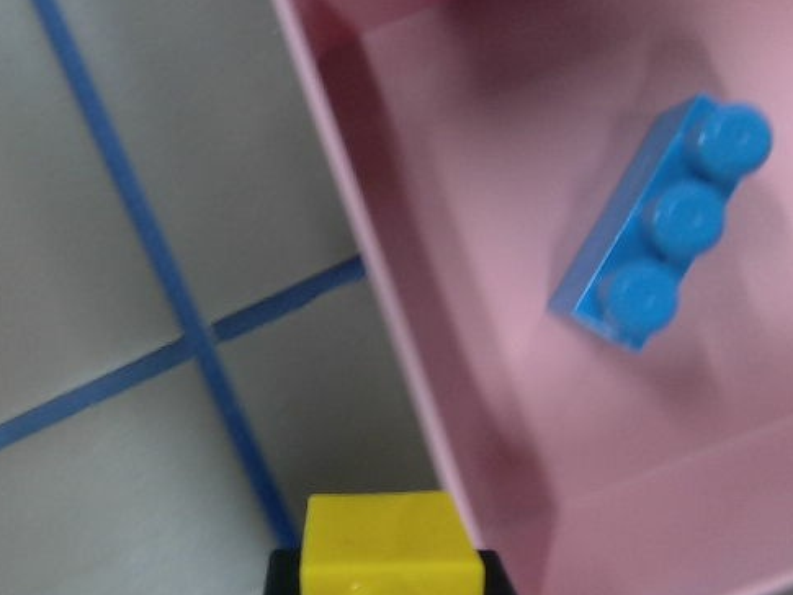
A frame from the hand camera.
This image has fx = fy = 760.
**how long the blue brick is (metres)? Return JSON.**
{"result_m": 0.092}

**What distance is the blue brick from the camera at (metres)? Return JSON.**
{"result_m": 0.264}

